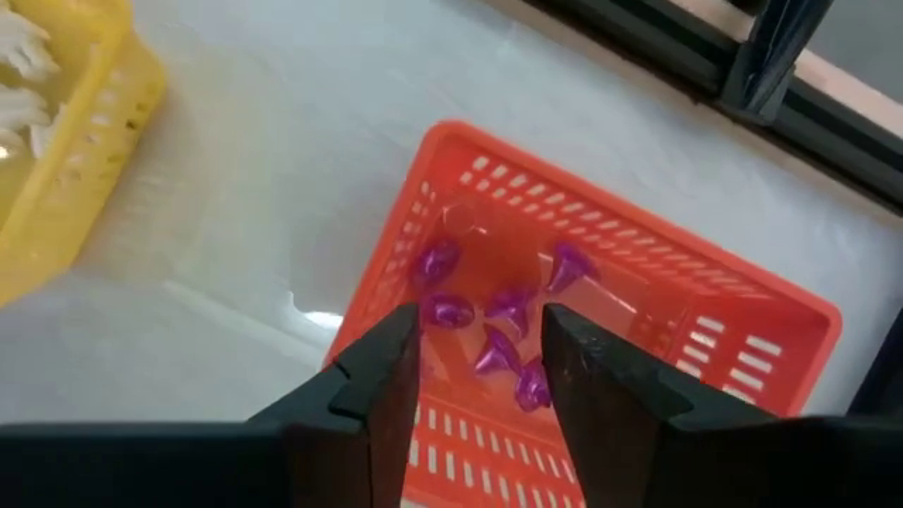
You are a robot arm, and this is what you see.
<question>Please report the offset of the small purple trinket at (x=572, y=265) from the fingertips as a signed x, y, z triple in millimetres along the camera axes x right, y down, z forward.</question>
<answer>(42, -13, 87)</answer>
